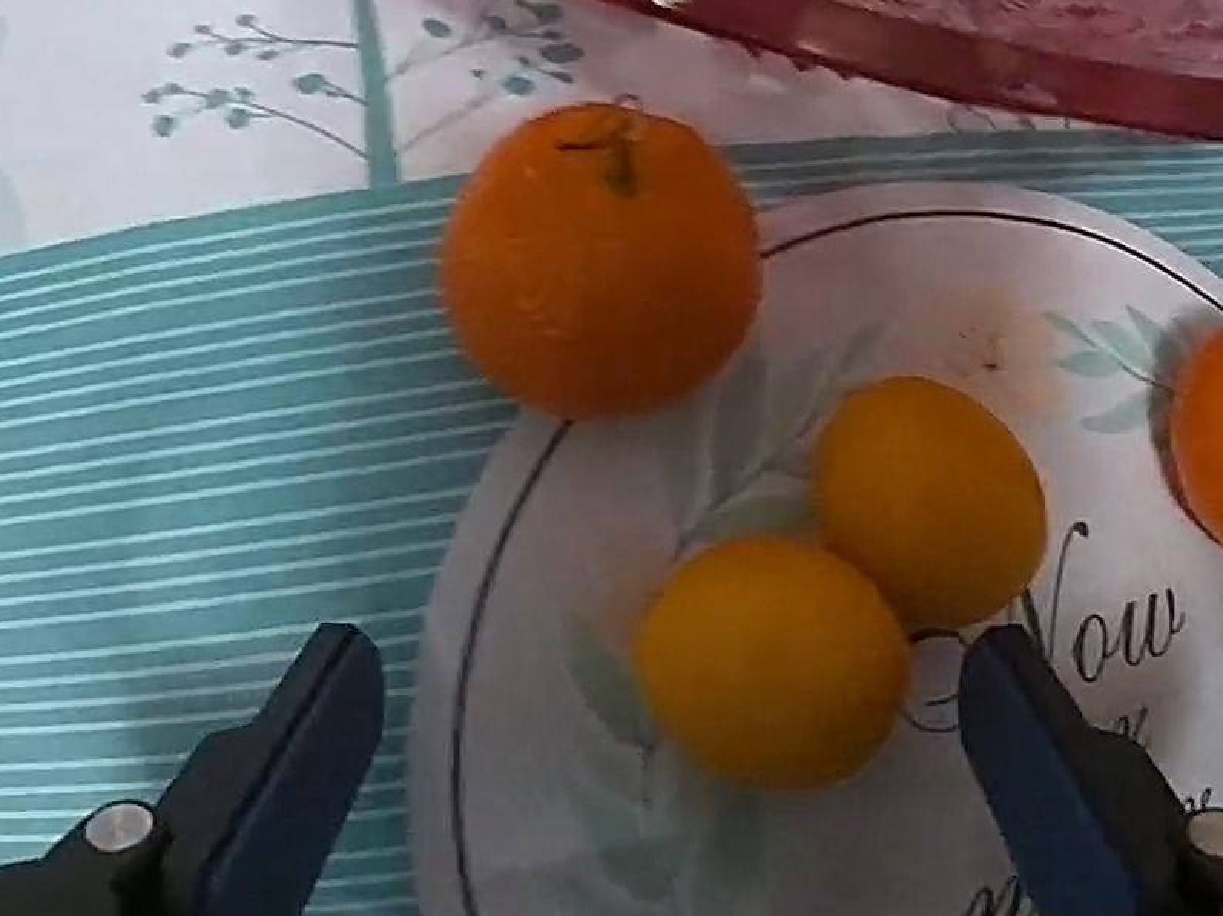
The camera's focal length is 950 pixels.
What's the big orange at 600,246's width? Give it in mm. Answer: 43 mm
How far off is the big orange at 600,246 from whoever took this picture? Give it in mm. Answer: 118 mm
